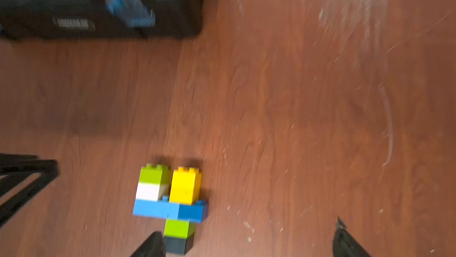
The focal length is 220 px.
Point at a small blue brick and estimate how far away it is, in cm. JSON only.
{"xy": [193, 213], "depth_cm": 29.0}
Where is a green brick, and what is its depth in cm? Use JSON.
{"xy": [154, 175], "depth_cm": 30.2}
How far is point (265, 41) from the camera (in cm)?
38.4
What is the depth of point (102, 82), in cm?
38.5
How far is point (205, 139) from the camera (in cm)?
34.8
